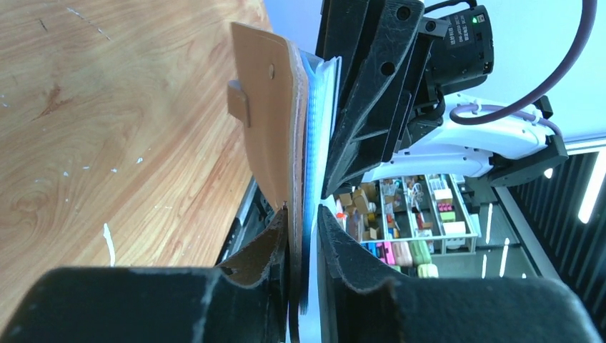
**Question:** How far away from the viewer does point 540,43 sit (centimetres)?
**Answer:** 61.2 centimetres

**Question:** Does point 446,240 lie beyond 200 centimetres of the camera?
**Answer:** yes

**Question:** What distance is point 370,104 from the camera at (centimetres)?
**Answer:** 16.7 centimetres

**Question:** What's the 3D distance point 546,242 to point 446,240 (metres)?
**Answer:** 1.215 metres

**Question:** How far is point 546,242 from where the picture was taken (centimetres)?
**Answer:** 398.9 centimetres

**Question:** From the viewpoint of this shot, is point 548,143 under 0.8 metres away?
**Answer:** yes

